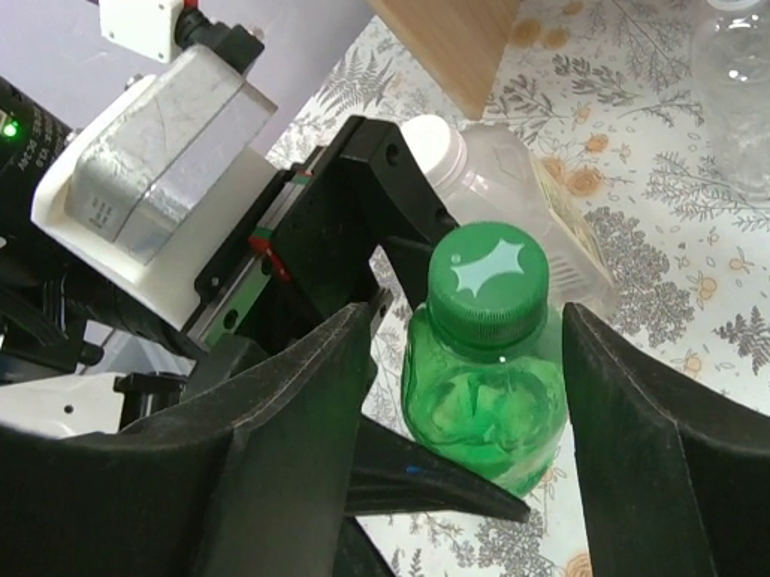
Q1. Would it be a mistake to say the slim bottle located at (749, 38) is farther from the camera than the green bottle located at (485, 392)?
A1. No

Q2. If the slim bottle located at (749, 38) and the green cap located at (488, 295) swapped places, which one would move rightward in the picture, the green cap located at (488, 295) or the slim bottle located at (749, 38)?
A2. The green cap

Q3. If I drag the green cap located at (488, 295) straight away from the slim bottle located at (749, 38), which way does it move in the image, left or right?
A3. Left

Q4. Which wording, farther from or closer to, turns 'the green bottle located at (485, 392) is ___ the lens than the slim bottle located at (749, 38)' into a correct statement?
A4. Closer to

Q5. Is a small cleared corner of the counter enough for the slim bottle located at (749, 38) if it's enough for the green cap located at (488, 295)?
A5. No

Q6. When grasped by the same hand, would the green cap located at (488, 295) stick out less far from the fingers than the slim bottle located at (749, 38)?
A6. Yes

